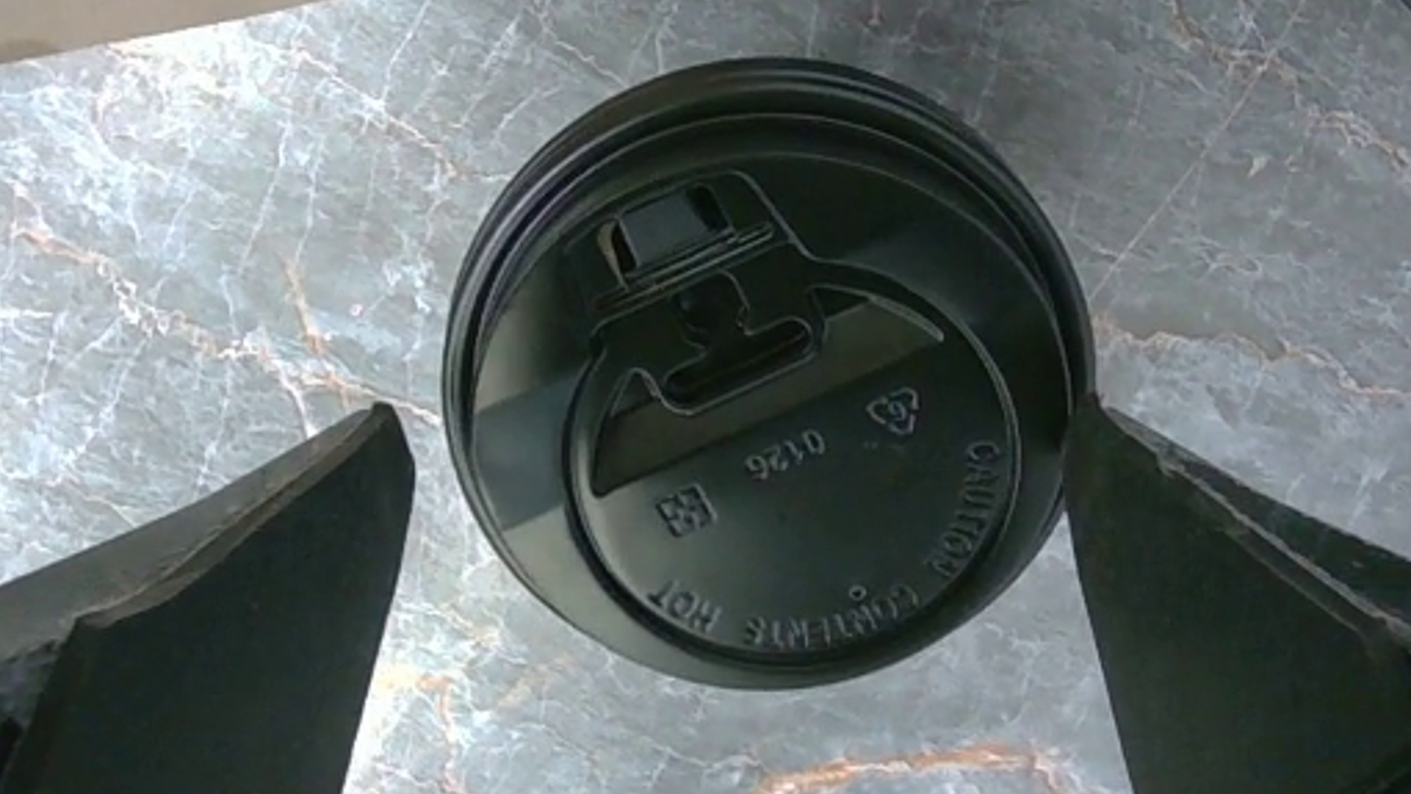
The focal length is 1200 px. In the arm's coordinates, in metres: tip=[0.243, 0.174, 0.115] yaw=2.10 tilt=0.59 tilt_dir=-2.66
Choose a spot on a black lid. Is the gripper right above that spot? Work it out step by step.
Black lid: pixel (773, 355)
Spot straight below the gripper: (733, 427)
Offset right in the image ≈ 0.005 m
Offset up in the image ≈ 0.010 m
Image right, in the arm's axes = (cos(yaw), sin(yaw)) = (cos(2.10), sin(2.10)) = (-0.505, 0.863)
Image up, in the arm's axes = (-sin(yaw), cos(yaw)) = (-0.863, -0.505)
Move = offset right · image right + offset up · image up = 0.005 · (-0.505, 0.863) + 0.010 · (-0.863, -0.505) = (-0.011, -0.001) m
Target = tip + move = (0.243, 0.174) + (-0.011, -0.001) = (0.232, 0.173) m
Distance to move = √((-0.011)² + (-0.001)²) = 0.011 m
Lined up (within 0.02 m)? 0.011 < 0.02, so yes
